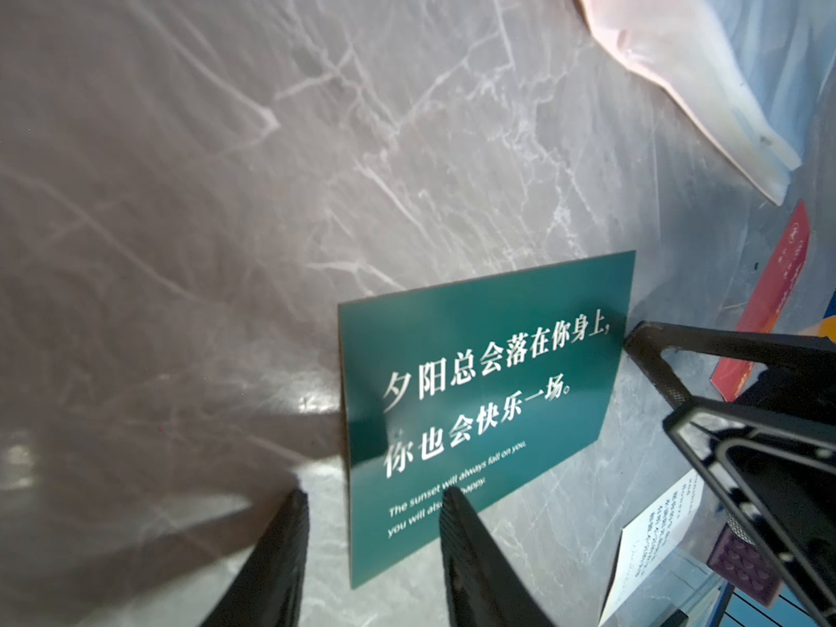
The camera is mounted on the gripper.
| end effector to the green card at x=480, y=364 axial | 3.7 centimetres |
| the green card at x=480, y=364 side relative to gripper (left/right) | right |
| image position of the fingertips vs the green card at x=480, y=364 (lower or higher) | lower |
